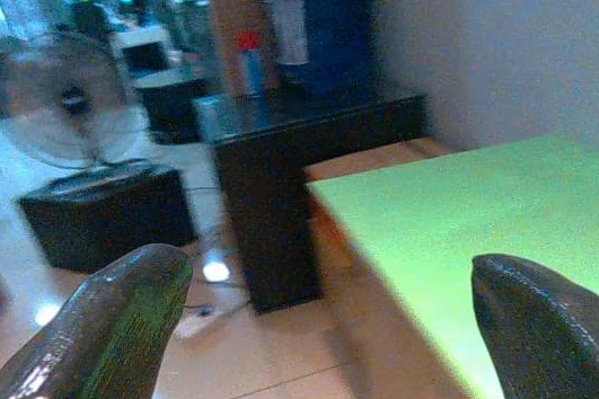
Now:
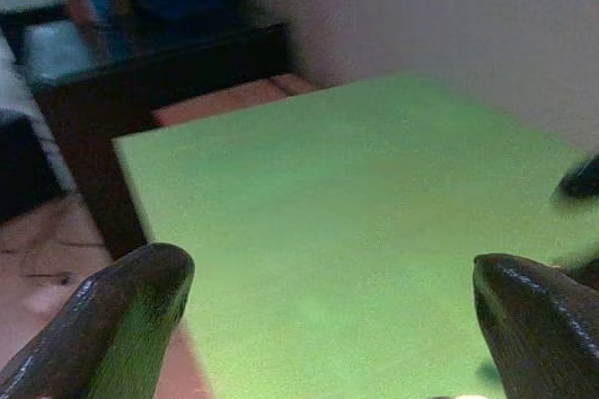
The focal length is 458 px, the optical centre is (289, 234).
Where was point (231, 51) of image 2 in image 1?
[374, 118]
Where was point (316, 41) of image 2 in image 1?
[453, 110]
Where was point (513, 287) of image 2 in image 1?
on the gripper
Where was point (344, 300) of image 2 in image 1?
hidden
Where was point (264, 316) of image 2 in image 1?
hidden
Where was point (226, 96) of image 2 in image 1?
[368, 155]
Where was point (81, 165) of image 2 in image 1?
[241, 209]
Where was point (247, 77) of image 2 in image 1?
[385, 140]
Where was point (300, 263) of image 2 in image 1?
hidden
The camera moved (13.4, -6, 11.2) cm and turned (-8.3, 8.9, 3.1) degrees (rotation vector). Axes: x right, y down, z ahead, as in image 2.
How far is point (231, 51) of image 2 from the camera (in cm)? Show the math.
Match in image 1: (374, 118)
Lens distortion: small
Corrected for the turn = (374, 118) rotated by (8.3, -8.9, -3.1) degrees = (296, 44)
Disparity in x = 296 - 231 = 65 px
Pixels from centre = 296 - 289 = 7 px
Depth = (focal length · move right - pixels from centre · move ahead) / disparity = (458 · 13.4 - 7 · 11.2) / 65 = (6137.2 - 78.4) / 65 = 6058.8 / 65 = 93.2 cm
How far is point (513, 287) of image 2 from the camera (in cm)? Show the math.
Match in image 1: it moves with the camera, so can't triangulate
Depth ≈ 8.4 cm
